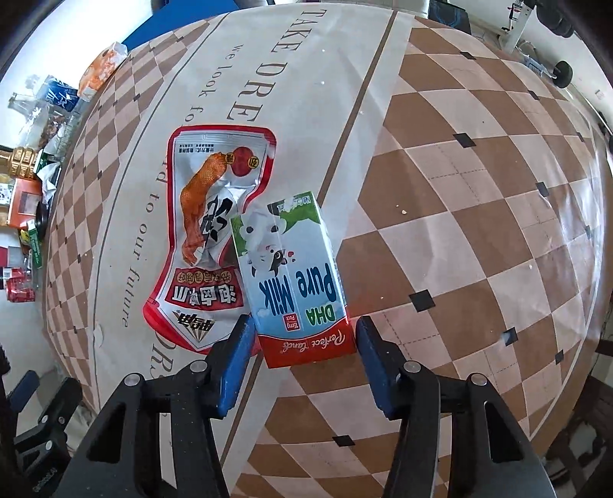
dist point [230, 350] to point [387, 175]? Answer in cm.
Straight line: 14.1 centimetres.

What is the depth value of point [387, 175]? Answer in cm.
Roughly 14.8 centimetres.

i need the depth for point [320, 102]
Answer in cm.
The depth is 15.9 centimetres.

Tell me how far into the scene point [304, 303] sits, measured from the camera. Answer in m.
Point [304, 303] sits about 0.121 metres away.

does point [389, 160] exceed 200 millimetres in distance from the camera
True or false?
false

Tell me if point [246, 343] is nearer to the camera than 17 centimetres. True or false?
true

